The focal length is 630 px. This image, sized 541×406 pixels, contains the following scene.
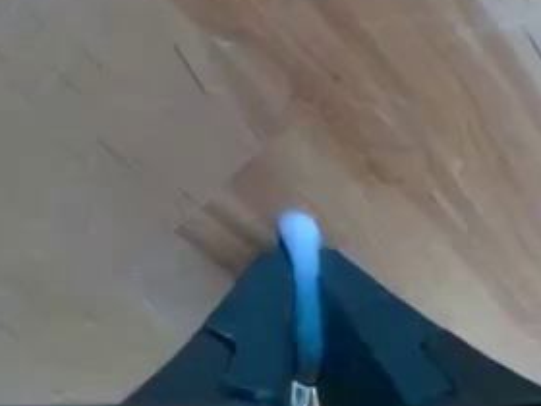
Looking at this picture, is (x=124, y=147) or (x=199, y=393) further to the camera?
(x=124, y=147)

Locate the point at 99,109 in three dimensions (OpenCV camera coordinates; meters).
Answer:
(-0.025, -0.013, 0.088)

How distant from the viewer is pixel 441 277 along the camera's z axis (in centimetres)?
10.9

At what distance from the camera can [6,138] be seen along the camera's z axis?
8.8 centimetres

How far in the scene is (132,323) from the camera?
0.342ft

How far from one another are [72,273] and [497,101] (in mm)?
71

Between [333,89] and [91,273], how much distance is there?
47 millimetres

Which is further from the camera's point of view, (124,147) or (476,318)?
(476,318)

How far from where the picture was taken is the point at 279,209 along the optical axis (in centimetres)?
9.9

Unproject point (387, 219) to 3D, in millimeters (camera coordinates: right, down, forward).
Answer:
(19, 3, 103)

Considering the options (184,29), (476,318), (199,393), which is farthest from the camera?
(476,318)

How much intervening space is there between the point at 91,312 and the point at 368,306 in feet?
0.151

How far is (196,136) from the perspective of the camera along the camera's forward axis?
0.092 metres

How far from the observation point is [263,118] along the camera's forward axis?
9.3 centimetres

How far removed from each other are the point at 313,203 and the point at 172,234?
2.3cm

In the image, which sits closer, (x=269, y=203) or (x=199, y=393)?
(x=199, y=393)

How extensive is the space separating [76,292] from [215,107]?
0.124ft

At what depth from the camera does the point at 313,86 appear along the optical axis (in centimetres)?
9.2

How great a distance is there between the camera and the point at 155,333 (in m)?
0.106

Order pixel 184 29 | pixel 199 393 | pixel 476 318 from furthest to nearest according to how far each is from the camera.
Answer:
pixel 476 318 → pixel 184 29 → pixel 199 393

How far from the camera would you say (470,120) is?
0.098m

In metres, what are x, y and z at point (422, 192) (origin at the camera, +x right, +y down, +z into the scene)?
(0.024, -0.002, 0.102)
